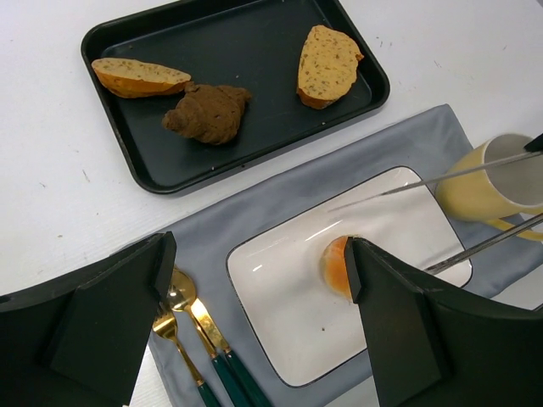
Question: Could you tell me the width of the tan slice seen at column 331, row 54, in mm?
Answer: Around 76 mm

